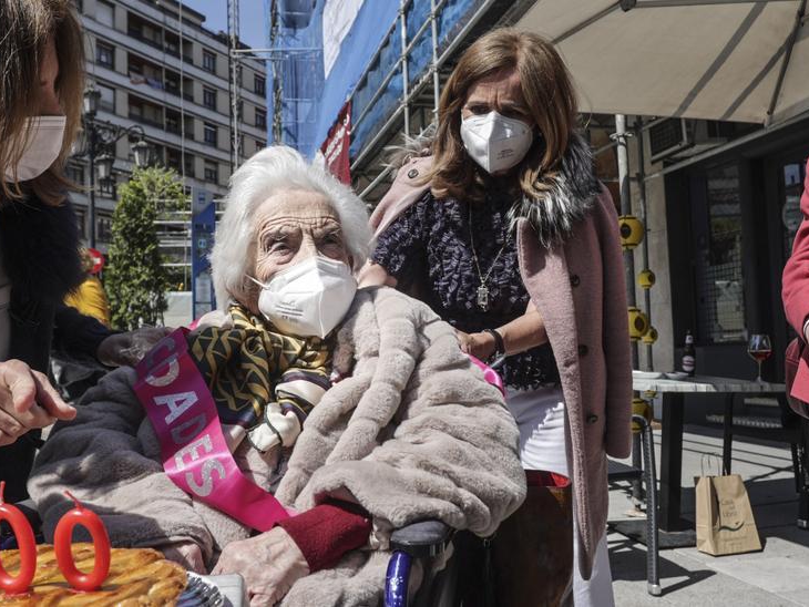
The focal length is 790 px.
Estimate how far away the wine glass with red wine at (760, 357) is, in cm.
409.4
